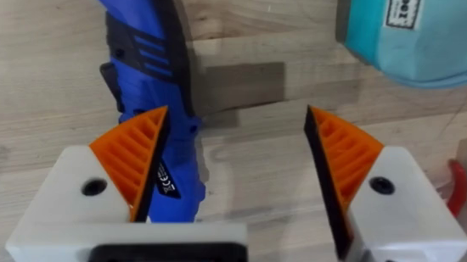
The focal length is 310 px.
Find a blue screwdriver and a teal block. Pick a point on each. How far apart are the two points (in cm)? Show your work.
Blue screwdriver: at (148, 58), depth ≈ 18.7 cm
Teal block: at (424, 15), depth ≈ 17.9 cm
Offset in the image plane ≈ 16.3 cm
Depth offset = 18.7 - 17.9 = 0.8 cm
Total distance = sqrt(offset in the image plane^2 + depth offset^2) = sqrt(16.3^2 + 0.8^2) = 16.3 cm
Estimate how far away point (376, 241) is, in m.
0.10
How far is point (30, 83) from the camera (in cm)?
22.2
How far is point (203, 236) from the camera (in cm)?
9.4
